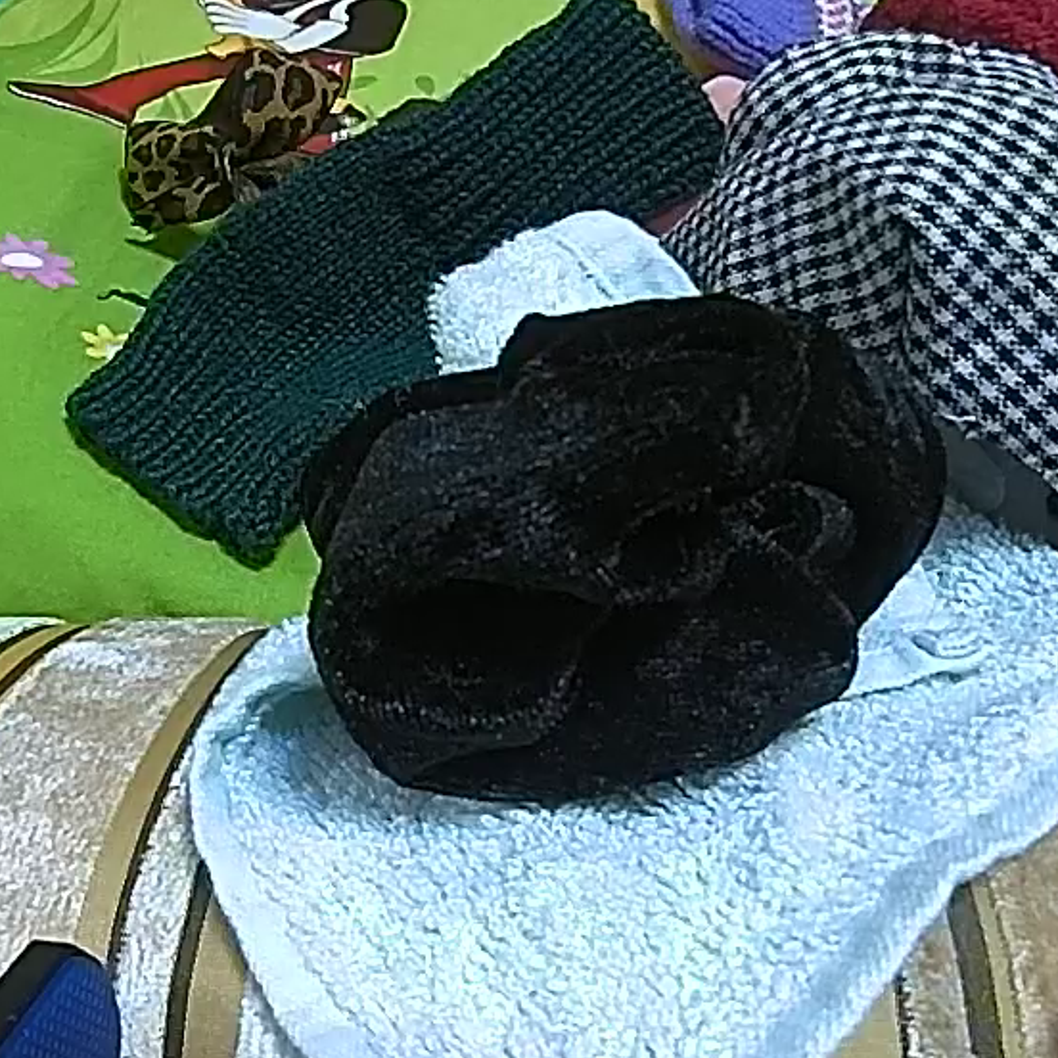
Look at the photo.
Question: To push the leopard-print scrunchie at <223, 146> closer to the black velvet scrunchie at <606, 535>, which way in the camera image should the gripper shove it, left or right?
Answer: Right

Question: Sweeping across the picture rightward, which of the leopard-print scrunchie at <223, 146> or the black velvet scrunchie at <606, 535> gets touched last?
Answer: The black velvet scrunchie

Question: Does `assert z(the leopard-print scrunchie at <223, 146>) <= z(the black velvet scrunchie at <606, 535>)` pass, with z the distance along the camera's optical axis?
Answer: No

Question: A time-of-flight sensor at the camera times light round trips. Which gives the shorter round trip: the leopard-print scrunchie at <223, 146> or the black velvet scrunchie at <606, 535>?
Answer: The black velvet scrunchie

